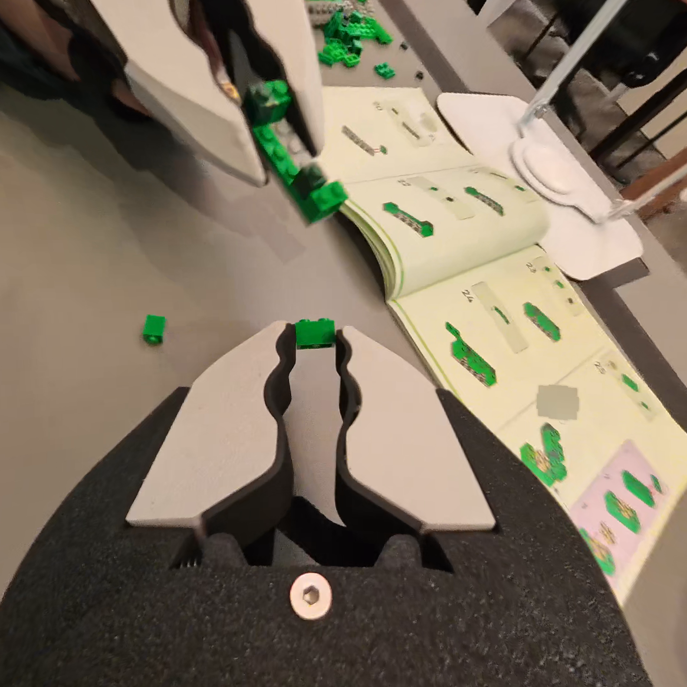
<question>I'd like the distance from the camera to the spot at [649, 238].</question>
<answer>419 mm from the camera.</answer>
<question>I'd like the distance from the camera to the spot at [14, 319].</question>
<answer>132 mm from the camera.</answer>
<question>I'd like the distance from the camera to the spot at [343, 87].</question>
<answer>302 mm from the camera.</answer>
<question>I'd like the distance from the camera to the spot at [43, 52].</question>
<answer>161 mm from the camera.</answer>
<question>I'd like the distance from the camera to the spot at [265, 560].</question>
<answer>133 mm from the camera.</answer>
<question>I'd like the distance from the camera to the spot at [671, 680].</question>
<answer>185 mm from the camera.</answer>
